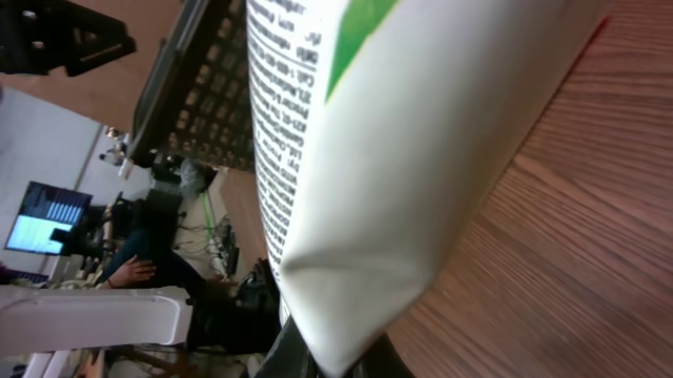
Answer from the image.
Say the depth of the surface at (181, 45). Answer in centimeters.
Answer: about 46 centimeters
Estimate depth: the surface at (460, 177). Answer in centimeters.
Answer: about 6 centimeters
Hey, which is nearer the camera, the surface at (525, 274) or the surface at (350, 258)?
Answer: the surface at (350, 258)
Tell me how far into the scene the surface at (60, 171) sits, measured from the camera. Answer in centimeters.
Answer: about 298 centimeters
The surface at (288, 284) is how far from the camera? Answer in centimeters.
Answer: about 7 centimeters
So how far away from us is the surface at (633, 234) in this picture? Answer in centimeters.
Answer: about 26 centimeters
